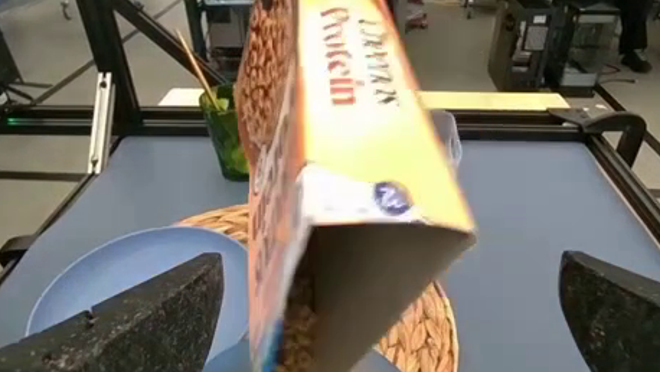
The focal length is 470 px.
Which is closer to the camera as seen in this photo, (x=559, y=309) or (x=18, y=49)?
(x=559, y=309)

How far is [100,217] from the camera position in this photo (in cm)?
58.1

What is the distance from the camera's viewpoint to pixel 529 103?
33.21 inches

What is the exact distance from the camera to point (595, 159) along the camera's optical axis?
66.1cm

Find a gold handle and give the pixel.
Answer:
(201,77)

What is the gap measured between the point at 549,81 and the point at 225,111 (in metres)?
2.74

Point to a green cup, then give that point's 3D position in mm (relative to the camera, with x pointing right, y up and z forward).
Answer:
[226,142], at (-133, 57, 606)

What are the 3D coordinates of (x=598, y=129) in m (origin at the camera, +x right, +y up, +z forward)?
(0.405, 0.086, 0.687)

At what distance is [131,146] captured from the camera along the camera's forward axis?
73.1 cm

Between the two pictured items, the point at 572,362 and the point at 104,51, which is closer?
the point at 572,362

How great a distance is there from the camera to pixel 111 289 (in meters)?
0.45

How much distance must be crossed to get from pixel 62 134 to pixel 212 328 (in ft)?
2.62

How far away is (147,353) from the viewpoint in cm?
7.4

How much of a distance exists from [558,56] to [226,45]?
1954 mm

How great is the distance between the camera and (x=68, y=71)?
3.35m

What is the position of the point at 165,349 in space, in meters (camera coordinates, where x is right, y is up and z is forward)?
(-0.028, -0.028, 0.080)

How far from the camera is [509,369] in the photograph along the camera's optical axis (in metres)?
0.39

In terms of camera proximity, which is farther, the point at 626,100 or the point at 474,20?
the point at 474,20

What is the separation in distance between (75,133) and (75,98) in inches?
98.74
